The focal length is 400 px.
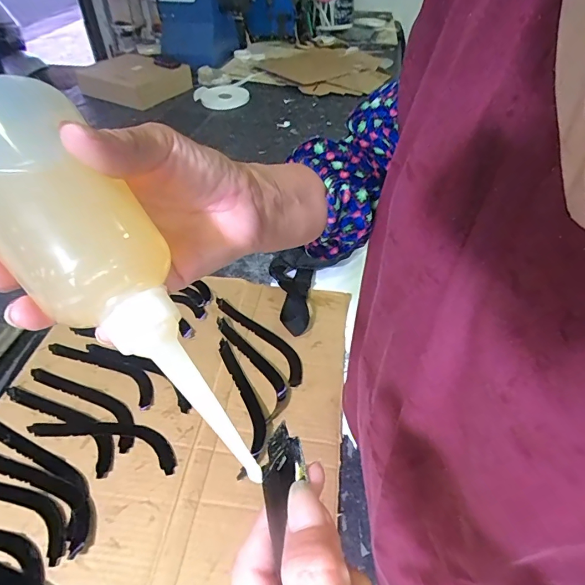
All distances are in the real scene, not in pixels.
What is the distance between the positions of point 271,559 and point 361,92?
168.9 cm

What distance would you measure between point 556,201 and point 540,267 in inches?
1.20

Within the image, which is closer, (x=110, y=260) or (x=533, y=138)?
(x=110, y=260)

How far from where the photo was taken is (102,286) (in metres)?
0.153

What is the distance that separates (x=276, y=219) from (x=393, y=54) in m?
2.040

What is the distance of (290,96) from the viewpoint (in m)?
1.535

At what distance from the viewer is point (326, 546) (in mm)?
130

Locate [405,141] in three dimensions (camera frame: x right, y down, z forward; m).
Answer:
(0.075, -0.100, 0.266)

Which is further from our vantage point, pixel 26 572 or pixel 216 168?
pixel 26 572

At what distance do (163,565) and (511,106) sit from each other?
1.676ft

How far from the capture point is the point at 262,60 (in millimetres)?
1801

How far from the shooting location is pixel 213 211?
21.7 centimetres

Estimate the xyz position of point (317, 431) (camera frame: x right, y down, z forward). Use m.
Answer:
(0.034, 0.190, 0.547)

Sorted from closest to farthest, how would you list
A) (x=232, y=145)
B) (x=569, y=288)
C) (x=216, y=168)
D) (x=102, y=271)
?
(x=102, y=271), (x=569, y=288), (x=216, y=168), (x=232, y=145)

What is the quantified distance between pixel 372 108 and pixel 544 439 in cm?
27.1

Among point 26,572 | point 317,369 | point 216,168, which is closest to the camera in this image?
point 216,168

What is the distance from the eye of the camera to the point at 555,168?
0.589 ft

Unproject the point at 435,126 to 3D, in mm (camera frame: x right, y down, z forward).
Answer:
(83, -97, 234)

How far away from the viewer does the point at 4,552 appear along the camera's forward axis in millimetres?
439

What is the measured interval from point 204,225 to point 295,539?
0.152 m

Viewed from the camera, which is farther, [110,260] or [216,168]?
[216,168]

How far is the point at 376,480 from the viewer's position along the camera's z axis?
0.355 m

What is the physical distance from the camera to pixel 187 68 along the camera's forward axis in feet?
5.337
